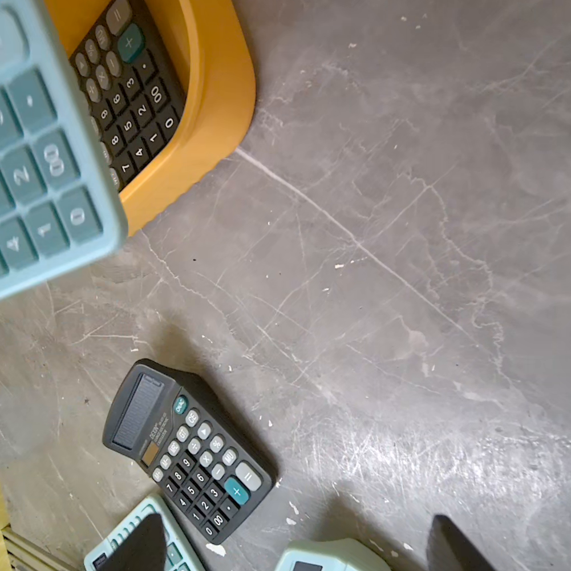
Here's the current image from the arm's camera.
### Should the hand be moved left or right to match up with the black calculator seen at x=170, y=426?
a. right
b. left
b

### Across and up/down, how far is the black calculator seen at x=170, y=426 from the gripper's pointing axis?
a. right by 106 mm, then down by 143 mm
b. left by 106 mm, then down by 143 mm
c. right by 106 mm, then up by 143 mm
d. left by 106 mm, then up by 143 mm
b

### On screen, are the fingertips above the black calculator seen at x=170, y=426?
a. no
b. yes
a

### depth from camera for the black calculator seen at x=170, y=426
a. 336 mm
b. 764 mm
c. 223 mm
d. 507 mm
a

